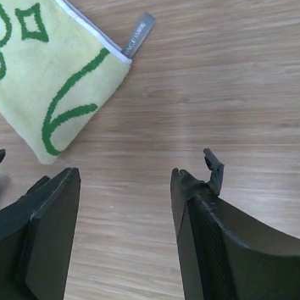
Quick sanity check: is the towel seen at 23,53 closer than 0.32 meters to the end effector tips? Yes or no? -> yes
